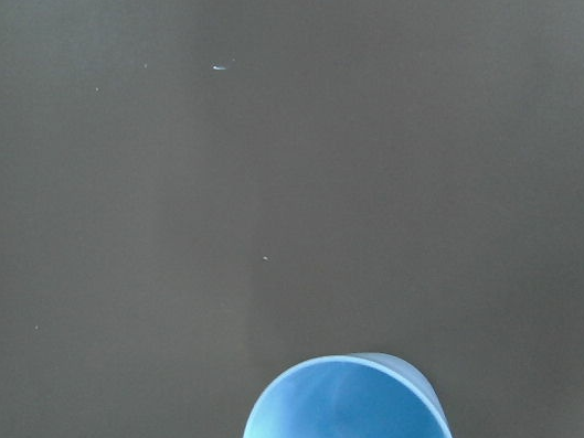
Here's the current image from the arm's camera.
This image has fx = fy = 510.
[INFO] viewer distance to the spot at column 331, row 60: 27.9 centimetres.
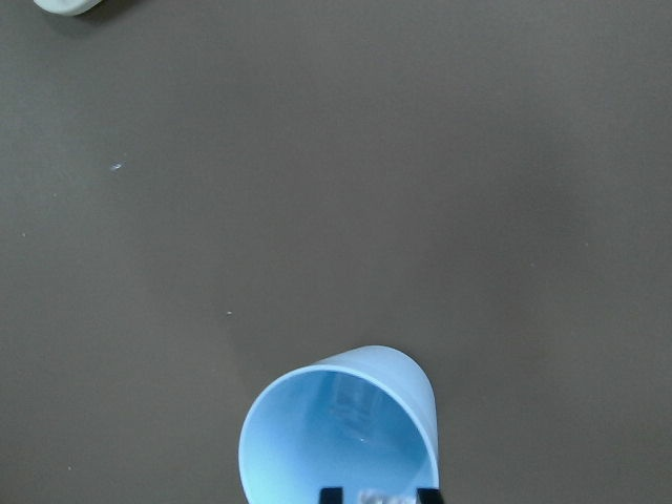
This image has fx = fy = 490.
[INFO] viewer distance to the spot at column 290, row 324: 27.1 centimetres.
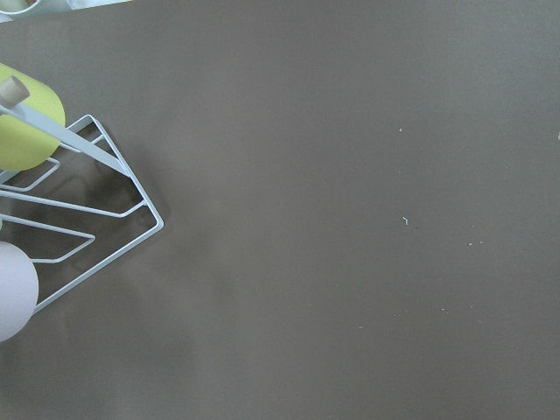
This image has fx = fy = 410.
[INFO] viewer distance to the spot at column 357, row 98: 39.6 centimetres.
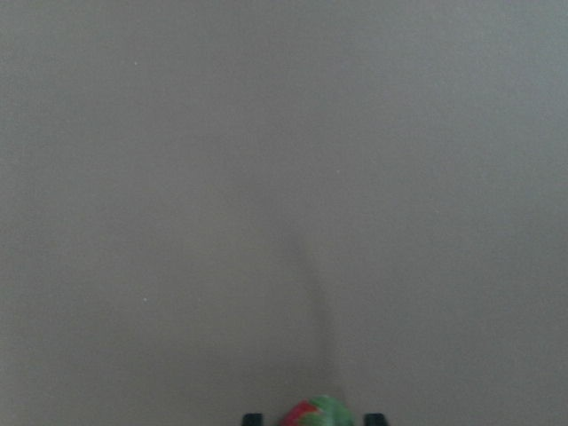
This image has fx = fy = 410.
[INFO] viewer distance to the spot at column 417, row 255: 17.6 centimetres.
